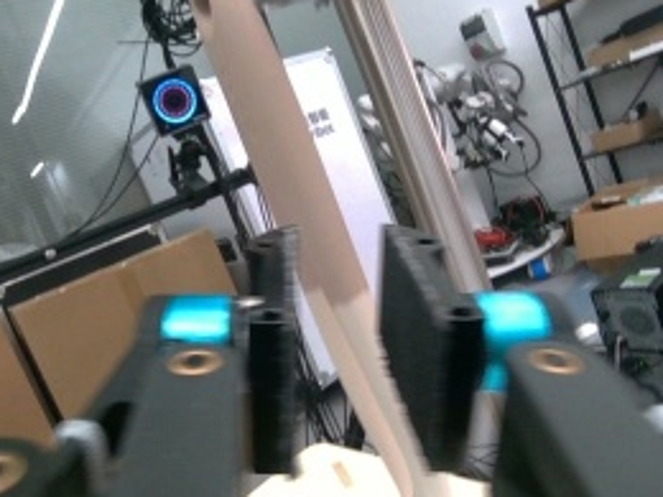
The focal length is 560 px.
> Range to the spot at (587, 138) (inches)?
Roughly 116.8 inches from the viewpoint.
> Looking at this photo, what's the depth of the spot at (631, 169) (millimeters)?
That's 2855 millimeters.
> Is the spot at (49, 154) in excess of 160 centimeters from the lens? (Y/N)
Y
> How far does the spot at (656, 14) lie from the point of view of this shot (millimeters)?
About 2566 millimeters from the camera.
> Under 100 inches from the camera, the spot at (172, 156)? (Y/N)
Y
